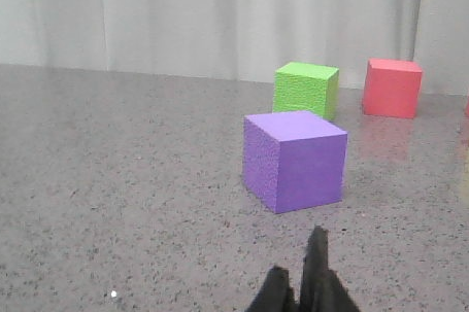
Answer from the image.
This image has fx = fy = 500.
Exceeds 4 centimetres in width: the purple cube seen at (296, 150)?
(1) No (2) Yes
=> 2
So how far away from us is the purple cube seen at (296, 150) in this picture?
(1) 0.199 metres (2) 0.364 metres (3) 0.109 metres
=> 2
